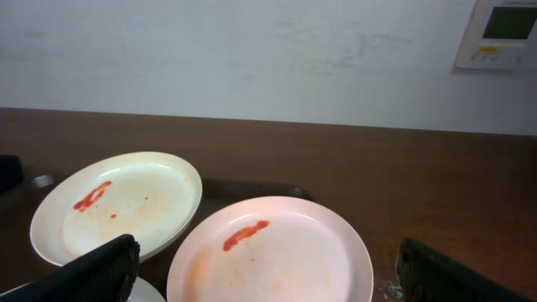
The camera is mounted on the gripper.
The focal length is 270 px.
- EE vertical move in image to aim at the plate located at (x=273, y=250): Down
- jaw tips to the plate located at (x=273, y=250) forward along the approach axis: 15cm
